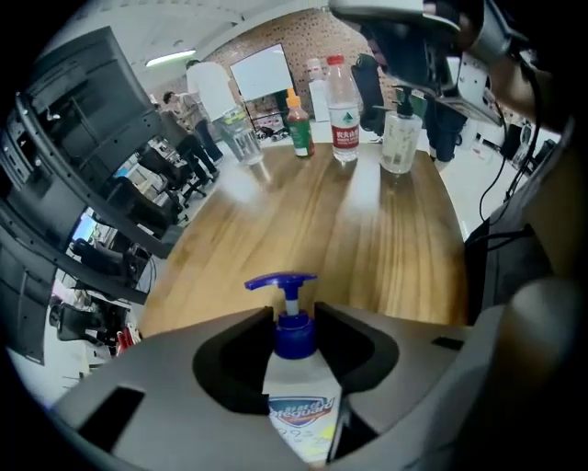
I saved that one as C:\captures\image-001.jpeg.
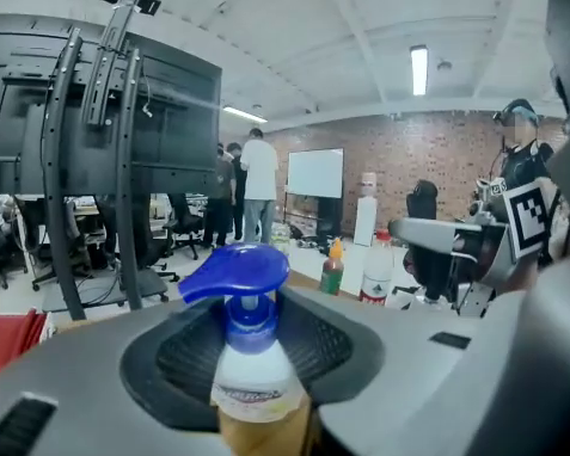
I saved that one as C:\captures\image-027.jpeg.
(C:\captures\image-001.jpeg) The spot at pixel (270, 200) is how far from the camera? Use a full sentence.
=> The distance from the camera to the spot at pixel (270, 200) comes out to 12.1 in.
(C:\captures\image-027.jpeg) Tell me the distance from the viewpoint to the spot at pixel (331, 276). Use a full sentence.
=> Looking through the camera, the spot at pixel (331, 276) is about 20.2 in away.
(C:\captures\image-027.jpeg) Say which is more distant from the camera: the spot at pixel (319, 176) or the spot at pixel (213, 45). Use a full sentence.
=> When the spot at pixel (319, 176) and the spot at pixel (213, 45) are compared by camera distance, the farther is the spot at pixel (319, 176).
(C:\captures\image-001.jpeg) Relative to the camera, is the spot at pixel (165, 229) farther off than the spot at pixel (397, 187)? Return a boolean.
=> True
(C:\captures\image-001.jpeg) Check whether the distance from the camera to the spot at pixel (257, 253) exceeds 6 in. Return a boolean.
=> True
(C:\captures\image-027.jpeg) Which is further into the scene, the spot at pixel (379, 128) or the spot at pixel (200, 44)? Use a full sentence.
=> Of the spot at pixel (379, 128) and the spot at pixel (200, 44), the more remote from the camera is the spot at pixel (379, 128).
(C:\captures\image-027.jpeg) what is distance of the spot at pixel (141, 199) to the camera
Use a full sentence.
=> The spot at pixel (141, 199) sits 43.0 in from the camera.
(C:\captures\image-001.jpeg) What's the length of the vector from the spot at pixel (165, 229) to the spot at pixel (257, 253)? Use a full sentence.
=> The spot at pixel (165, 229) and the spot at pixel (257, 253) are 57.5 in apart.
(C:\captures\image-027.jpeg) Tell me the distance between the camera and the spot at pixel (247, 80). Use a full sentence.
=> The estimated depth of the spot at pixel (247, 80) from the camera is 111.1 in.
